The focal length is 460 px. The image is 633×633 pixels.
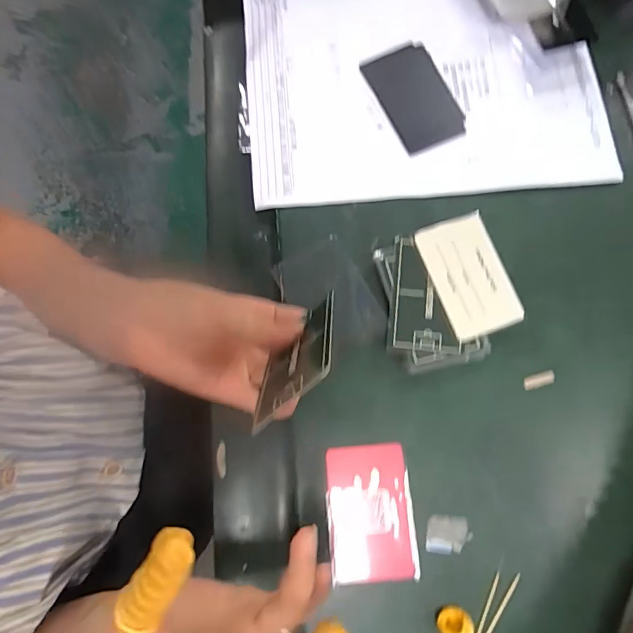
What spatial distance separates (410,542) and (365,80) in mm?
364

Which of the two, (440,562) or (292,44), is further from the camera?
(292,44)

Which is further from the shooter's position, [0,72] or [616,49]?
[0,72]

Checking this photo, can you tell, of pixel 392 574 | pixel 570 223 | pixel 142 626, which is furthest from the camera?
pixel 570 223

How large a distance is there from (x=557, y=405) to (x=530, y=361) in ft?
0.116

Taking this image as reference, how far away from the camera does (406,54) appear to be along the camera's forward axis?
1.292 feet

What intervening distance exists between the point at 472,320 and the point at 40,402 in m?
0.280

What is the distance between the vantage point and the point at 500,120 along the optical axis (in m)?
0.380

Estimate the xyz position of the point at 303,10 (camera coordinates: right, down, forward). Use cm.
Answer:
(-1.1, -25.9, 38.9)

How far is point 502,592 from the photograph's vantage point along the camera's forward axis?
0.996ft

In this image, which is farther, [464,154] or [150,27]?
[150,27]

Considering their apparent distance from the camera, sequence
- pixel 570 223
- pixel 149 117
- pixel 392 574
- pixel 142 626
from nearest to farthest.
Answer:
pixel 142 626, pixel 392 574, pixel 570 223, pixel 149 117

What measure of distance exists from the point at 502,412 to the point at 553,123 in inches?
9.44

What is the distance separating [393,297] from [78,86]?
4.240 ft

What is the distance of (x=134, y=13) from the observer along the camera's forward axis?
134.5 centimetres

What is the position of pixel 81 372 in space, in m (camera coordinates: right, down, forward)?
(-0.145, 0.035, 0.284)

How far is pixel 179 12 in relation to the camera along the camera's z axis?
1.321 m

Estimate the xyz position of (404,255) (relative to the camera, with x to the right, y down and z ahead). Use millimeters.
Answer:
(65, -45, 337)

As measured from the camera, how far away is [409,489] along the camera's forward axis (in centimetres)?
32.1

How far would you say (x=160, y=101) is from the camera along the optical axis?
4.082 feet

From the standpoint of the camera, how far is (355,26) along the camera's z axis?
15.38 inches

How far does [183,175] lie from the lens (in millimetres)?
1208

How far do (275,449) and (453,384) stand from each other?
0.140m
